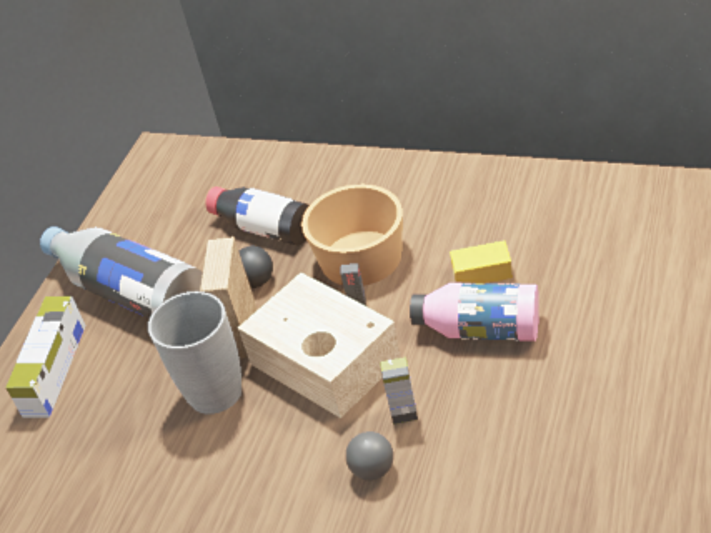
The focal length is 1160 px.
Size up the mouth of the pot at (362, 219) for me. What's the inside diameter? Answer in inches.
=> about 3.6 in
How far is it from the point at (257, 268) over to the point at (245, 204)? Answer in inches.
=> about 3.7 in
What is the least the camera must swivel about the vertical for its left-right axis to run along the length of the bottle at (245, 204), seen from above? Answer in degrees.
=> about 30 deg
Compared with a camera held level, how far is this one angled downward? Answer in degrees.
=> about 43 deg
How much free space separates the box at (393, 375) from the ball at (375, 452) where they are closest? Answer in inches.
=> about 1.2 in
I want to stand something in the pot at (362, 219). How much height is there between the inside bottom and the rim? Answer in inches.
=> about 2.1 in
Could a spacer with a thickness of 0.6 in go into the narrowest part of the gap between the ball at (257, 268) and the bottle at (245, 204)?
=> yep
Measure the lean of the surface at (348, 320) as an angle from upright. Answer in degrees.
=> about 90 deg
